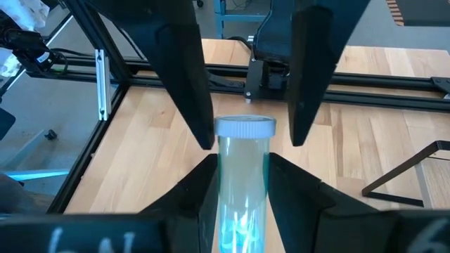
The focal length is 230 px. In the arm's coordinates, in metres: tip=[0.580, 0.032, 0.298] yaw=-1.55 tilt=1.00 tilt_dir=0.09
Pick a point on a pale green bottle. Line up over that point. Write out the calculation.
Pale green bottle: pixel (244, 176)
Where the gripper would land: (245, 163)
Offset right in the image ~ 0.000 m
Offset up in the image ~ -0.011 m
Image right, in the arm's axes = (cos(yaw), sin(yaw)) = (cos(-1.55), sin(-1.55)) = (0.021, -1.000)
Image up, in the arm's axes = (-sin(yaw), cos(yaw)) = (1.000, 0.021)
Move = offset right * image right + offset up * image up = 0.000 * (0.021, -1.000) + (-0.011) * (1.000, 0.021) = (-0.011, 0.000) m
New position = tip + move = (0.580, 0.032) + (-0.011, 0.000) = (0.569, 0.032) m
Distance to move = sqrt((-0.011)**2 + 0.000**2) = 0.011 m
Lined up before the move (within 0.02 m)? 0.011 < 0.02, so yes
